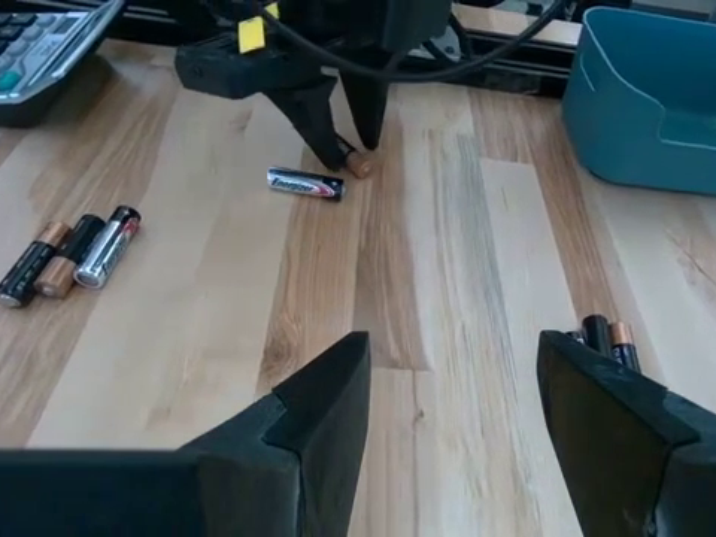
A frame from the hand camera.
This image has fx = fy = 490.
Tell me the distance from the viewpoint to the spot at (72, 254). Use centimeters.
26.3 centimeters.
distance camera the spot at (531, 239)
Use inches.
12.3 inches.
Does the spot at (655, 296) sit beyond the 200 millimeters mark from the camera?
Yes.
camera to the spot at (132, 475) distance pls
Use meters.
0.036 meters.
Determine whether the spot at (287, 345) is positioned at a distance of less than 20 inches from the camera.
Yes.
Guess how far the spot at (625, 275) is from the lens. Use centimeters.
29.8 centimeters.
